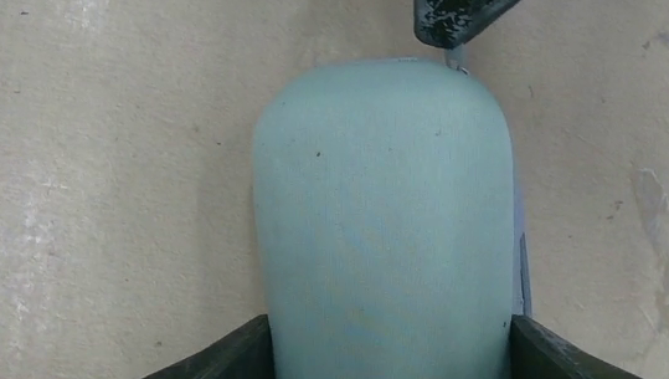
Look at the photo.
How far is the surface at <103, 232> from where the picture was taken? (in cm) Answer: 17.6 cm.
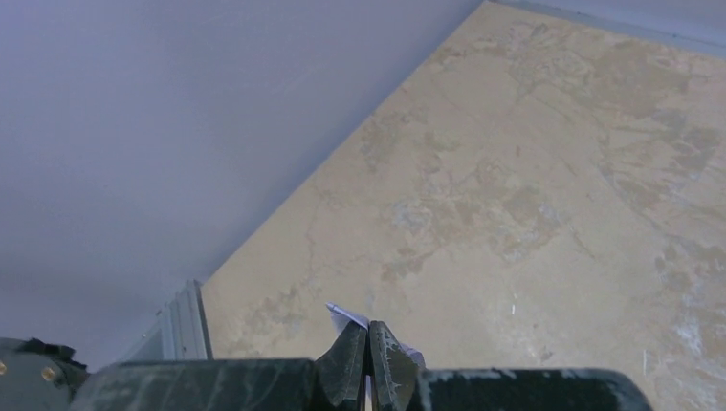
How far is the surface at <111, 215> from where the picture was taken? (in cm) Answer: 64.3 cm.
